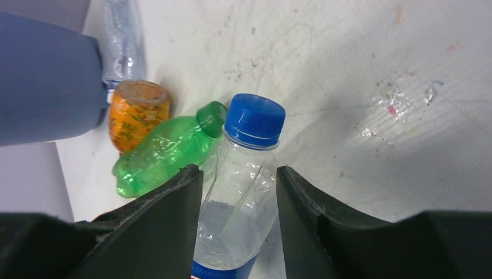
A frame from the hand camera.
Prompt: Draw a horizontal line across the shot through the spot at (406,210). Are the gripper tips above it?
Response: yep

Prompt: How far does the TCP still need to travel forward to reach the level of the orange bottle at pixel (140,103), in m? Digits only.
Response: 0.125

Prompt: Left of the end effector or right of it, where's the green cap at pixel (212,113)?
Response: left

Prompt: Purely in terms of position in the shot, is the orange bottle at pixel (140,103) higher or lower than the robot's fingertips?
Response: higher

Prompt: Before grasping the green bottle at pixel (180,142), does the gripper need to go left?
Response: yep

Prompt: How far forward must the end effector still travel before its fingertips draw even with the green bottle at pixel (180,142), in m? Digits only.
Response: 0.069

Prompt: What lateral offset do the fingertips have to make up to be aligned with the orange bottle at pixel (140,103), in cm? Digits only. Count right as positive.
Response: -11.0

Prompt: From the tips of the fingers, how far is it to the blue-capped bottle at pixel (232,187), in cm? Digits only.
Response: 1.2

